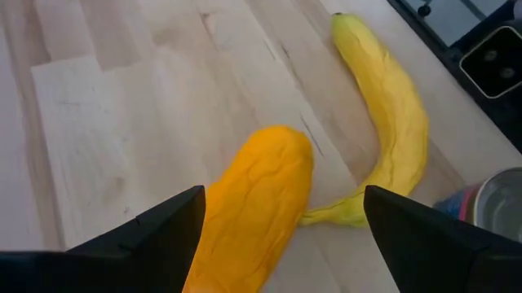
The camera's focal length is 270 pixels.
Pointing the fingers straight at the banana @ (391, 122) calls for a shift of seven centimetres right and one centimetre up.
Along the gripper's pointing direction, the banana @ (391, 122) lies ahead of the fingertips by seven centimetres.
